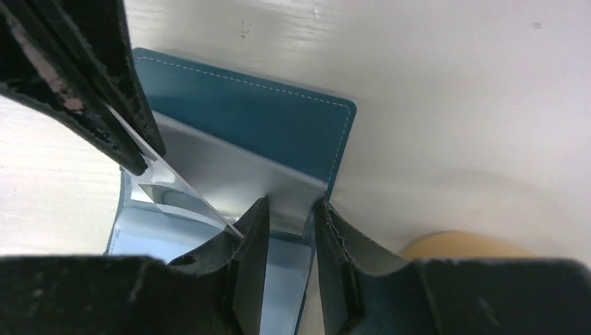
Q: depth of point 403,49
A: Point 403,49 sits about 0.143 m away.
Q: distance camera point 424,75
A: That's 0.146 m.
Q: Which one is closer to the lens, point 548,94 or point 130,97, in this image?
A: Point 130,97 is closest.
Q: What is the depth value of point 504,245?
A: It's 0.160 m away.
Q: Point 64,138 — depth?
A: I'd estimate 0.148 m.
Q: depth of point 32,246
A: It's about 0.158 m away.
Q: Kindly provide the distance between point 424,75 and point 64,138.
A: Looks like 0.180 m.
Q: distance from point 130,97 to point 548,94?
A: Around 0.184 m.
